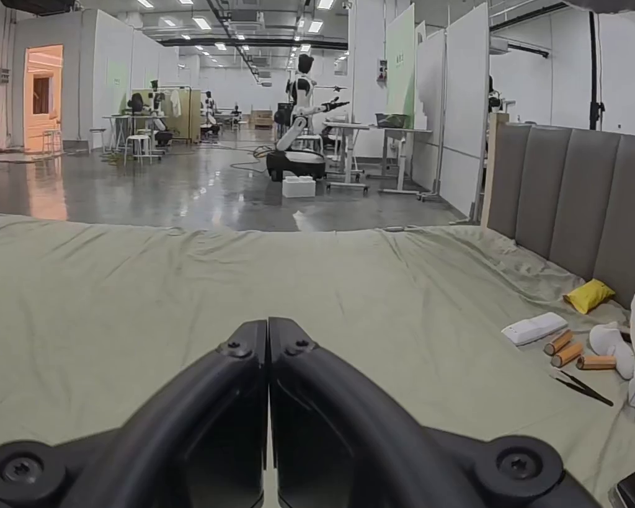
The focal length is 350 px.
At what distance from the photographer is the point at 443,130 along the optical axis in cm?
322.4

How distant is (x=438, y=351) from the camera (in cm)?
54.3

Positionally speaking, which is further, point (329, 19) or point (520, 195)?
point (329, 19)

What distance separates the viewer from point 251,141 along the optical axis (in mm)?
6464

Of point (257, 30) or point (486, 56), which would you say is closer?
point (486, 56)

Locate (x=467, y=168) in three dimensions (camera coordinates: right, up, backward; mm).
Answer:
(1257, 651, -2720)

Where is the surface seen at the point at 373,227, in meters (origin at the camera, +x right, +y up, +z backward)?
(0.431, 0.197, -2.723)

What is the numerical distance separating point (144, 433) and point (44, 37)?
815.9 centimetres

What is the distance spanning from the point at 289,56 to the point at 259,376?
24.159 ft

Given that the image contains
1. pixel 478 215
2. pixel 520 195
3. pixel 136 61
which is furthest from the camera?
pixel 136 61

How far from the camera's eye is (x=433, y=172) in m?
3.538

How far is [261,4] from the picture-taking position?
6.298 metres

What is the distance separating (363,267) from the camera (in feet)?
2.733

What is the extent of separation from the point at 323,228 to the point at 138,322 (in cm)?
217.7

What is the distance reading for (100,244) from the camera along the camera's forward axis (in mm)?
812

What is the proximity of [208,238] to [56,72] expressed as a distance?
728.7 centimetres

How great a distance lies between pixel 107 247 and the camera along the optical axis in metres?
0.801

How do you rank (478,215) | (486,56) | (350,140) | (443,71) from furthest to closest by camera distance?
(350,140)
(443,71)
(478,215)
(486,56)

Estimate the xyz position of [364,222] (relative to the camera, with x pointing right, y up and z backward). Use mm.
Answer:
(381, 248, -2851)

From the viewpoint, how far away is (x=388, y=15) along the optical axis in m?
4.912

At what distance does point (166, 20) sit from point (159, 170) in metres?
4.168

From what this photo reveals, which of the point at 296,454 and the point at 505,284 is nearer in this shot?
the point at 296,454

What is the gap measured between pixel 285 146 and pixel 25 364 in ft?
12.774
